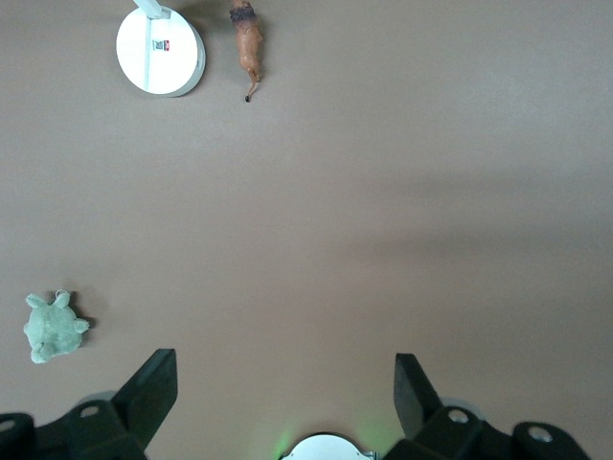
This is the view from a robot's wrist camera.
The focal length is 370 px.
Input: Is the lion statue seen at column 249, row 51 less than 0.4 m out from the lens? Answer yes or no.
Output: no
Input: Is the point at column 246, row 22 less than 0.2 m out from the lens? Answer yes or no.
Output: no
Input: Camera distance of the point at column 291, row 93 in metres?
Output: The camera is separated from the point at column 291, row 93 by 0.562 m.
